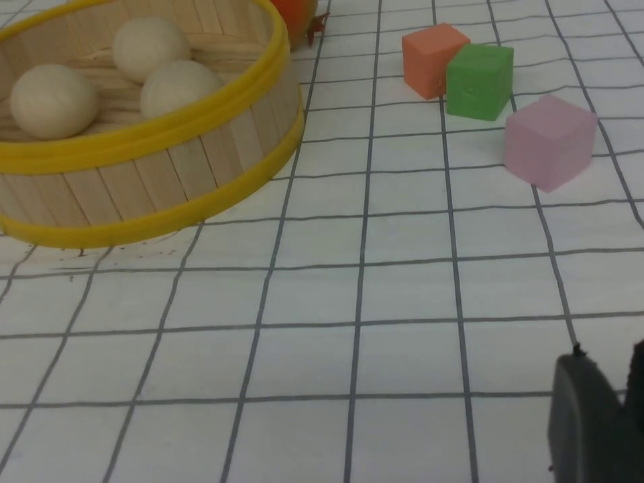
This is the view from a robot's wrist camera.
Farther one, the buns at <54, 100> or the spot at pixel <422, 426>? buns at <54, 100>
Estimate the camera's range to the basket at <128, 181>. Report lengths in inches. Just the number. 13.0
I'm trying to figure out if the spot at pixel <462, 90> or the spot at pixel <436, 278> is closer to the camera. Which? spot at pixel <436, 278>
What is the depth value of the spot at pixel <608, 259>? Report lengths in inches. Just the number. 11.1
